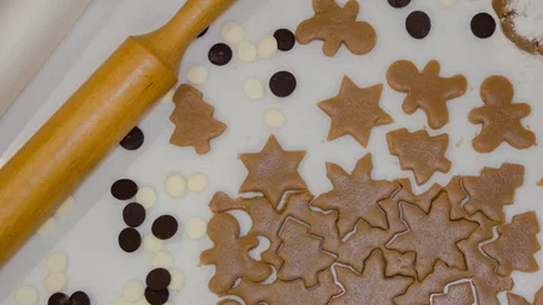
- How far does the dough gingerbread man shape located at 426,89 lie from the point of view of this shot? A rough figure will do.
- Around 73 centimeters.
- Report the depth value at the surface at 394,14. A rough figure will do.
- Roughly 73 centimeters.
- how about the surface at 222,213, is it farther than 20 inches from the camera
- Yes.
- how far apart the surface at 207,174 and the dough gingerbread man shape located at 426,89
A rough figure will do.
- I'd say 16 centimeters.
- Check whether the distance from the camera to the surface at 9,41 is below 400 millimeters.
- No.
